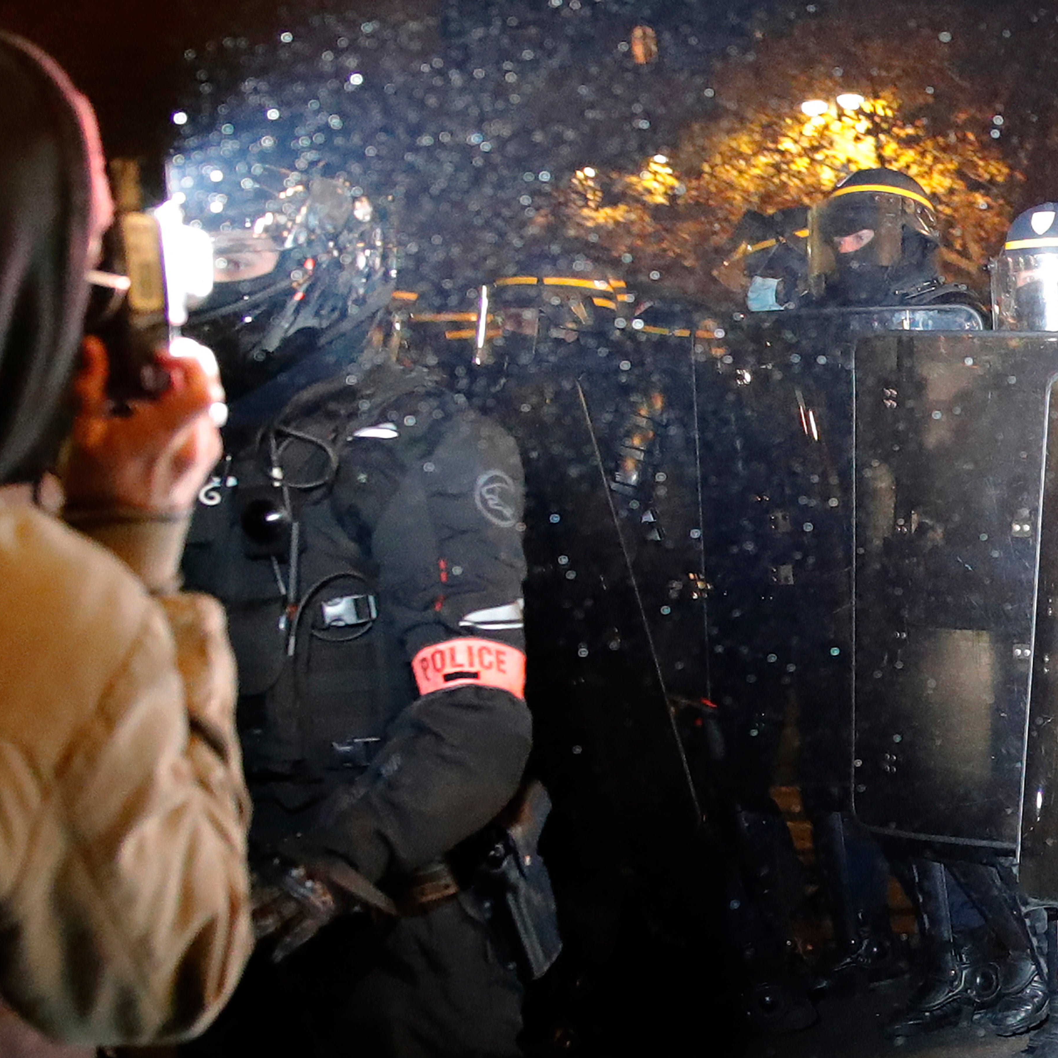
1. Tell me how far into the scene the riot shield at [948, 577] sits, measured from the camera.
Looks like 147.3 in.
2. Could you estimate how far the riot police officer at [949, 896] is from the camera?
About 175.3 in.
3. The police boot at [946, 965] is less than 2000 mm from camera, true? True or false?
False.
